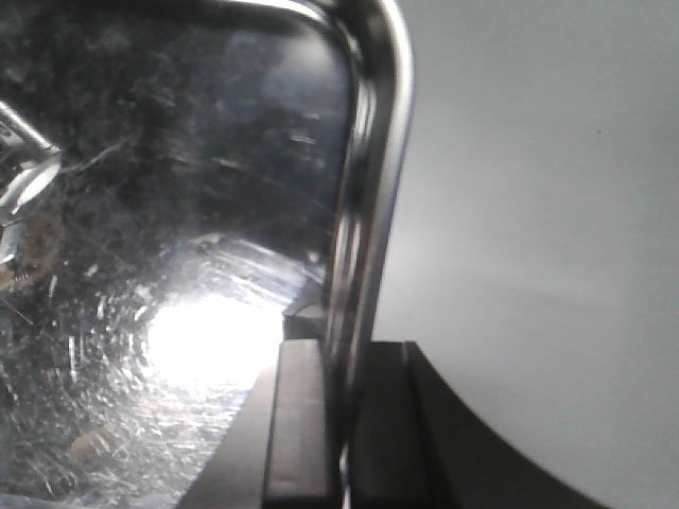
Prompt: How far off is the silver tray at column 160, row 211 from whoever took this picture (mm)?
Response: ~152 mm

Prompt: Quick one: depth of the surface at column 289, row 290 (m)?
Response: ~0.145 m

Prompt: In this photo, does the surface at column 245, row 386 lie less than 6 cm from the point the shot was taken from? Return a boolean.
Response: False

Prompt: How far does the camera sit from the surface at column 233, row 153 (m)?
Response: ~0.149 m

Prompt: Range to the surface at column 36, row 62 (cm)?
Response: ~14.3 cm

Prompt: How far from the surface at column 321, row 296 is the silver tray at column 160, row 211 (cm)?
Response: ~5.4 cm

